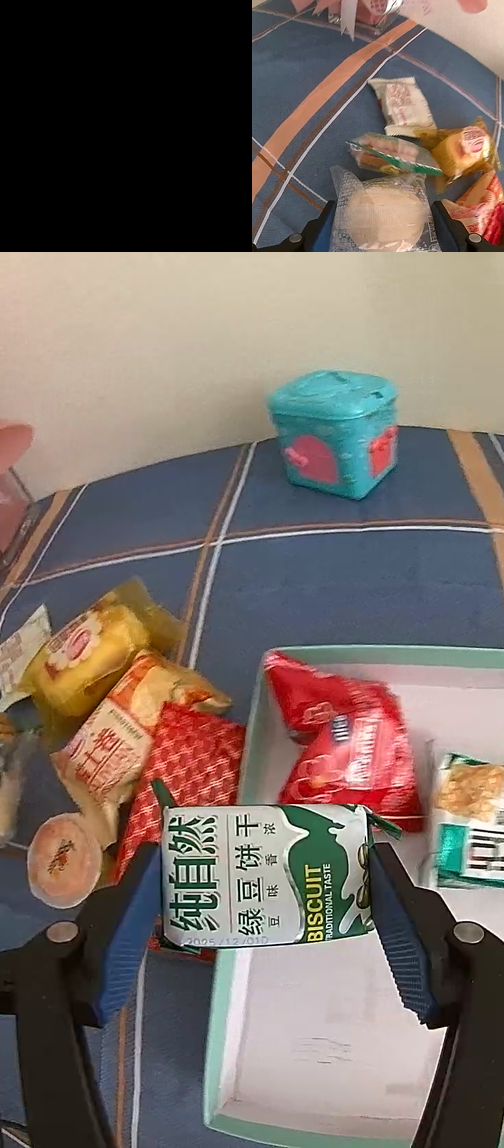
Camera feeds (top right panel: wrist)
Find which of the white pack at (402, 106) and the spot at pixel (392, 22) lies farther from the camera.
It's the spot at pixel (392, 22).
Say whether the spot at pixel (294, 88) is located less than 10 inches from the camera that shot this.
yes
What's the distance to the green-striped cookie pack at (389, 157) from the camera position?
About 4.8 inches.
